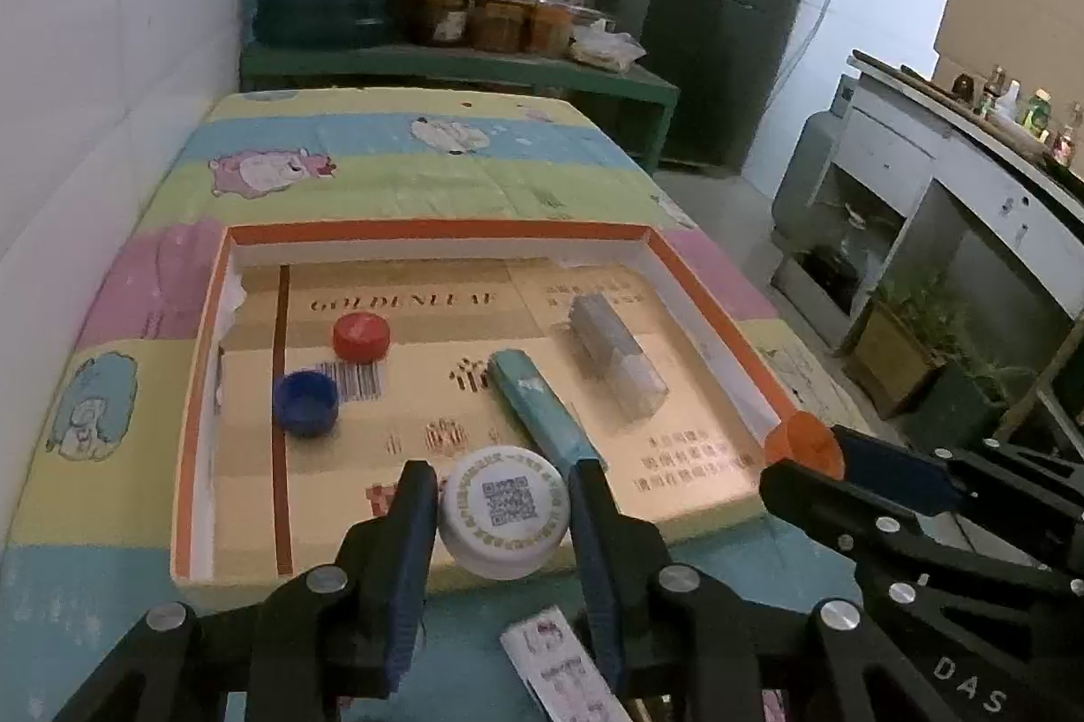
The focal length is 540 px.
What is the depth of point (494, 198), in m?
0.455
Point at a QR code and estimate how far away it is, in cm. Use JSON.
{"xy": [508, 497], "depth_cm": 11.7}
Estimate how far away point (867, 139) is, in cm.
110.2
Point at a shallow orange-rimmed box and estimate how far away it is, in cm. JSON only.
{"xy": [263, 505], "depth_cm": 20.5}
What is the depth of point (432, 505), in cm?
10.9
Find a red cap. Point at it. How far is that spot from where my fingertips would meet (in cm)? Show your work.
Where the fingertips would meet: at (503, 476), depth ≈ 13.1 cm
Red cap: at (361, 334), depth ≈ 26.9 cm
Ahead = object depth - fingertip depth = 26.9 - 13.1 = 13.8 cm
Right of the fingertips ≈ -7.2 cm
Down from the fingertips ≈ -3.5 cm
Straight-line distance = √(ahead² + right² + down²) = √(13.8² + (-7.2)² + (-3.5)²) = 16.0 cm
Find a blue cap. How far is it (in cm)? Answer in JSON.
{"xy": [302, 397], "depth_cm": 23.4}
